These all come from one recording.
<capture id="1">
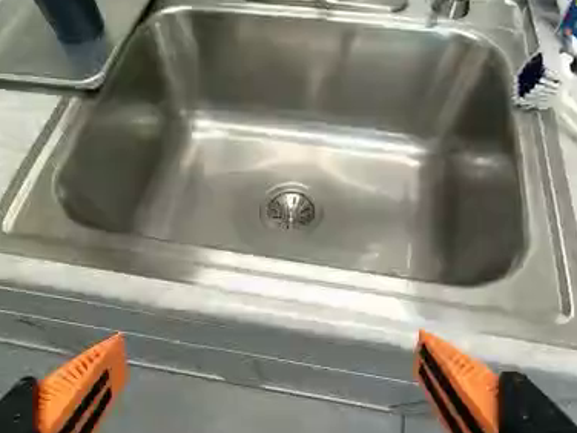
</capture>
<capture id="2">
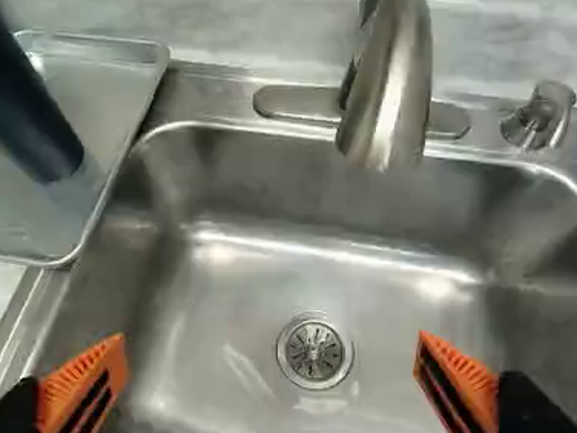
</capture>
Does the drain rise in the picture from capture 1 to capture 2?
No
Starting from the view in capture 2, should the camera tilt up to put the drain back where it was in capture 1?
No
